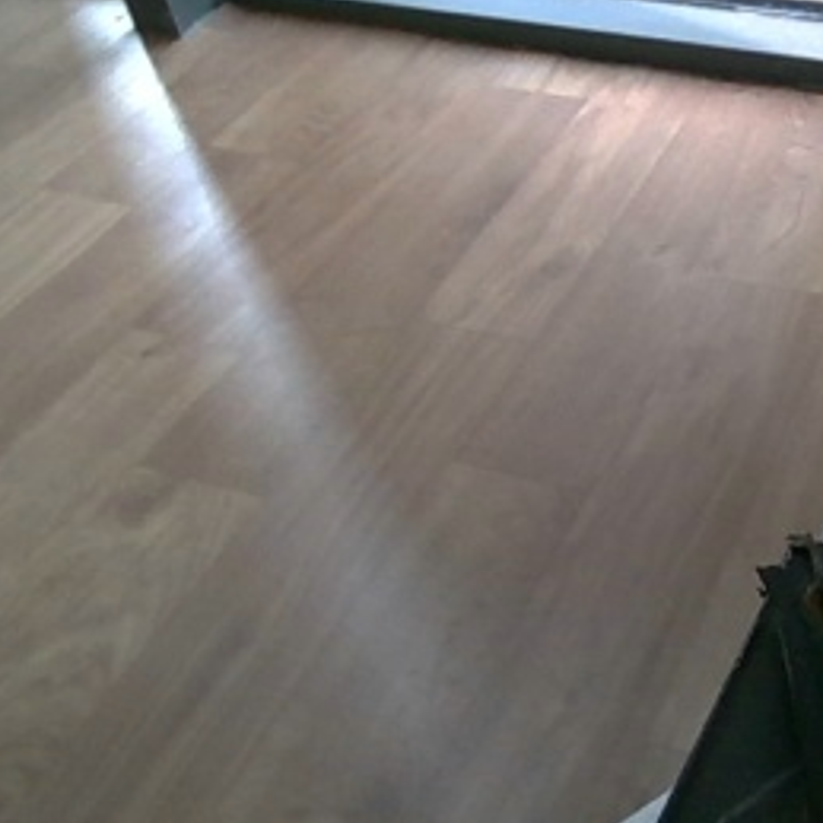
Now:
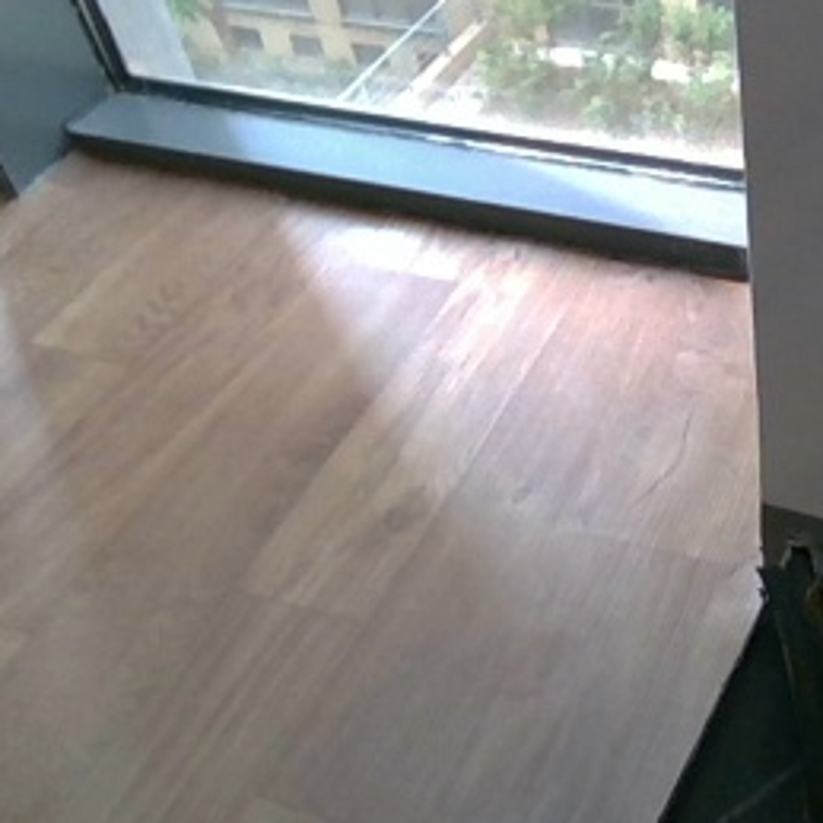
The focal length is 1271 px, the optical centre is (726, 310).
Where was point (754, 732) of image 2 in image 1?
on the gripper
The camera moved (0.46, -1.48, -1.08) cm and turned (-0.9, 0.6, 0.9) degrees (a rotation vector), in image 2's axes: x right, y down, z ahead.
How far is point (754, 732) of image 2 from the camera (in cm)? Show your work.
Match in image 1: it moves with the camera, so can't triangulate
Estimated depth ≈ 7.5 cm
